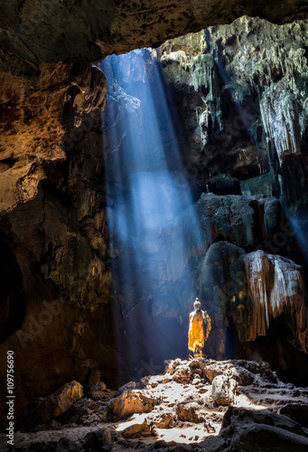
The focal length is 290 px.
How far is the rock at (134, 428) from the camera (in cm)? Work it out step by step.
Edges: (122, 436), (150, 425)
Actual size ≈ 31.7 cm
Size in pixels = sqrt((150 - 122)^2 + (436 - 425)^2) = 30 px
Distance from the camera = focal length * actual size / size in pixels = 290 * 31.7 / 30 = 306.4 cm
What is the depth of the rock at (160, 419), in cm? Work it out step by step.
Edges: (148, 422), (176, 418)
Actual size ≈ 32.4 cm
Size in pixels = sqrt((176 - 148)^2 + (422 - 418)^2) = 28 px
Distance from the camera = focal length * actual size / size in pixels = 290 * 32.4 / 28 = 335.6 cm
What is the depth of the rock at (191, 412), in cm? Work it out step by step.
Edges: (176, 412), (205, 419)
Actual size ≈ 33.8 cm
Size in pixels = sqrt((205 - 176)^2 + (419 - 412)^2) = 30 px
Distance from the camera = focal length * actual size / size in pixels = 290 * 33.8 / 30 = 326.7 cm
